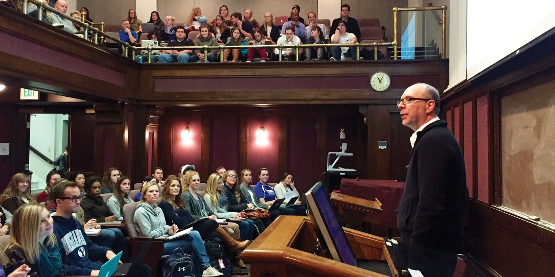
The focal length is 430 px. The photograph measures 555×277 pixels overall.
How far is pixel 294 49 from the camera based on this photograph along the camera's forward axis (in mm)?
7336

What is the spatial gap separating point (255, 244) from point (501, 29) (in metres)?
3.06

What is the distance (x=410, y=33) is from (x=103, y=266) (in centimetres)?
601

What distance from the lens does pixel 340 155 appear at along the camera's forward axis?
7.95m

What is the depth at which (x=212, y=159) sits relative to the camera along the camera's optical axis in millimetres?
9461

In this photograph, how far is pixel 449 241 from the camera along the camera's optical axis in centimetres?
161

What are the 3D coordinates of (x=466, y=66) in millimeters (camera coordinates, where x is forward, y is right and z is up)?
(4988, 2195, 833)

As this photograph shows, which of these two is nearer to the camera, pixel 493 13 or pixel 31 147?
pixel 493 13

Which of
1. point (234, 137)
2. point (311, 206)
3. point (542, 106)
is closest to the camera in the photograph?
point (311, 206)

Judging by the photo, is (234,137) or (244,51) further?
(234,137)

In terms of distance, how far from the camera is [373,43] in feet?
22.4

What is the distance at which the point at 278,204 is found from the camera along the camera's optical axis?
19.4ft

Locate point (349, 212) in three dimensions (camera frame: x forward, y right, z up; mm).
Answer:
(3100, 517, -535)

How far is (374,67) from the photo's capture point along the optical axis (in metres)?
6.93

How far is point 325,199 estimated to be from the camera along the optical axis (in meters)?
1.35

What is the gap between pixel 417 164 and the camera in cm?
173

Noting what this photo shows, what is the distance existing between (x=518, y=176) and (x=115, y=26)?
1003 centimetres

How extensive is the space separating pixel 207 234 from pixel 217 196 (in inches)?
38.9

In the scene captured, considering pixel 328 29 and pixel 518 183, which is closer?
pixel 518 183

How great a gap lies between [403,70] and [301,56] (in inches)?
67.2

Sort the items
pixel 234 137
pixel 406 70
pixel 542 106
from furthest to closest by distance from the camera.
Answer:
pixel 234 137, pixel 406 70, pixel 542 106

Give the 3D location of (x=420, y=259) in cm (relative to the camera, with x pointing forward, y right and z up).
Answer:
(160, 53, -45)

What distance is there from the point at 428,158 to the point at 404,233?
332 millimetres
